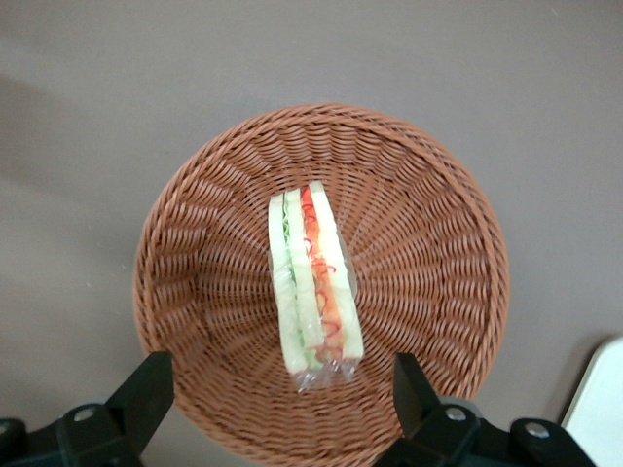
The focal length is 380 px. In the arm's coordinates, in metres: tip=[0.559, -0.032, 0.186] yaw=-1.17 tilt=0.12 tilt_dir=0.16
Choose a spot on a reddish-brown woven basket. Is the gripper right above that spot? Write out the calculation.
Reddish-brown woven basket: pixel (419, 224)
Where the gripper would land: (290, 317)
Offset right in the image ≈ 0.110 m
Offset up in the image ≈ 0.055 m
Image right, in the arm's axes = (cos(yaw), sin(yaw)) = (cos(-1.17), sin(-1.17)) = (0.390, -0.921)
Image up, in the arm's axes = (-sin(yaw), cos(yaw)) = (0.921, 0.390)
Move = offset right × image right + offset up × image up = 0.110 × (0.390, -0.921) + 0.055 × (0.921, 0.390) = (0.094, -0.080) m
Goal = tip + move = (0.559, -0.032) + (0.094, -0.080) = (0.653, -0.112) m
Length of the move = √(0.094² + (-0.080)²) = 0.123 m
Lined up (within 0.02 m)? 0.123 ≥ 0.02, so no
